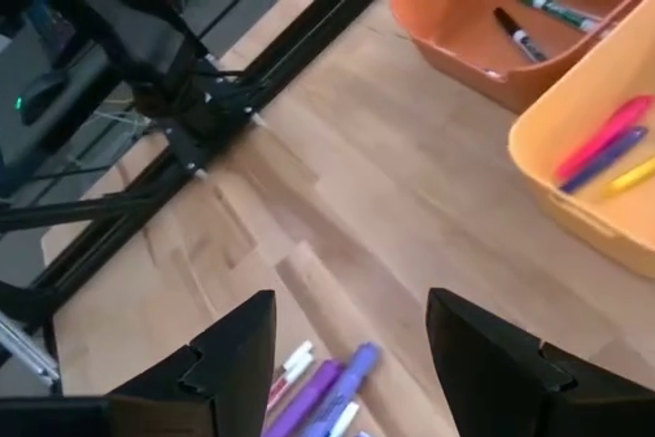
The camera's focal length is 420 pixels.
Current distance from fingertips to the loose markers at (349, 380), in metres? Digits only. 0.253
